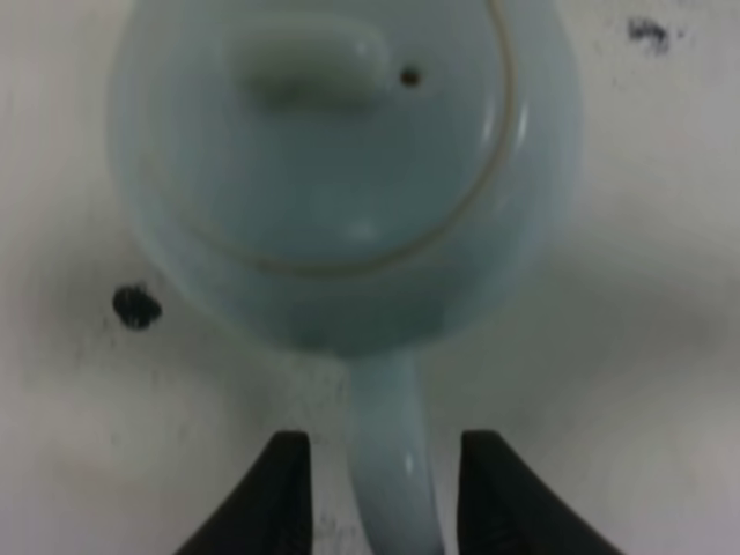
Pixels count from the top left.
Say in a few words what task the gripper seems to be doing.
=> Grasping a teapot's handle or spout
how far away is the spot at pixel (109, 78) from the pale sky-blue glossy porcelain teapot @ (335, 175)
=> 62mm
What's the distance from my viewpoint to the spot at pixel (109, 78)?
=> 174mm
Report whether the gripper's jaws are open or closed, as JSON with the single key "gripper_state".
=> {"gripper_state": "open"}
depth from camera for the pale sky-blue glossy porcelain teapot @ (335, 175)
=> 162mm
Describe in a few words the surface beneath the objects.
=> A pale surface with black marks
